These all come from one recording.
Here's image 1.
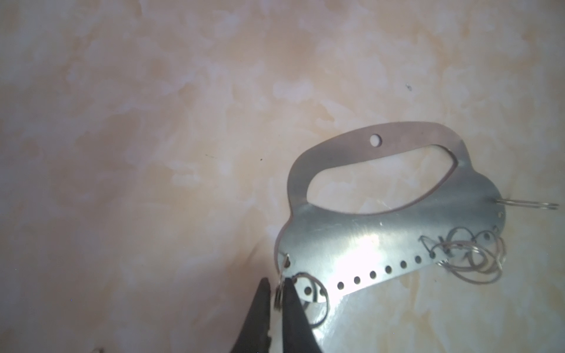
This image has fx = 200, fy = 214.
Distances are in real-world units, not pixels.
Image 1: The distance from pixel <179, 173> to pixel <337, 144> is 4 inches.
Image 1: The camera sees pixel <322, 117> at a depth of 5 inches.
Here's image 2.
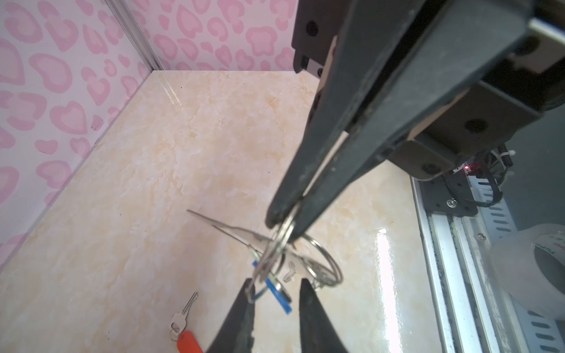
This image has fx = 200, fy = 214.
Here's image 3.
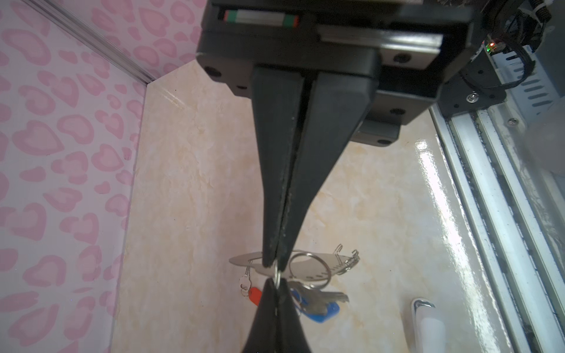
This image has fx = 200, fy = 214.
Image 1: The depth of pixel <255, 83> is 5 inches.
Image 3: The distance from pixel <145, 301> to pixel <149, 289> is 1 inch.
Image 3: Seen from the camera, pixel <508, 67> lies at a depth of 11 inches.
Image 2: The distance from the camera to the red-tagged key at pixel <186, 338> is 11 inches.
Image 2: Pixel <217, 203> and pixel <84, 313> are 10 inches apart.
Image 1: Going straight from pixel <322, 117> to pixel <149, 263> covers 5 inches.
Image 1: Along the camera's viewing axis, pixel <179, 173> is 4 inches out.
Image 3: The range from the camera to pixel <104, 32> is 22 inches.
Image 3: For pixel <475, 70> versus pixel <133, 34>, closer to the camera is pixel <475, 70>.
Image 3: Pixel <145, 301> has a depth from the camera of 17 inches.
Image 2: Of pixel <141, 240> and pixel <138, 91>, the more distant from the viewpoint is pixel <138, 91>.
